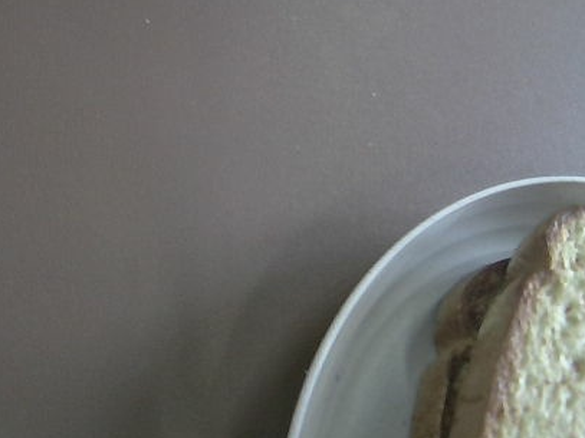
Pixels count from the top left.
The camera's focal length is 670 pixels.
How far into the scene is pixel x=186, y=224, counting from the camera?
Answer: 19.4 cm
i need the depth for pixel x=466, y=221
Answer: 20.2 cm
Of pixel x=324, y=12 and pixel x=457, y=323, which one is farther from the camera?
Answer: pixel x=324, y=12
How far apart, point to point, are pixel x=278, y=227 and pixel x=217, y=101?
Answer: 4.4 cm
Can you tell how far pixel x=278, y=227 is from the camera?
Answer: 20.4 cm
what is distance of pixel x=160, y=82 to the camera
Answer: 20.2 cm
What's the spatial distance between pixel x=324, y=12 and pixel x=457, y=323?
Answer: 11.1 cm
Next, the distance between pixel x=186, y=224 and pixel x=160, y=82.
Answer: 4.5 cm
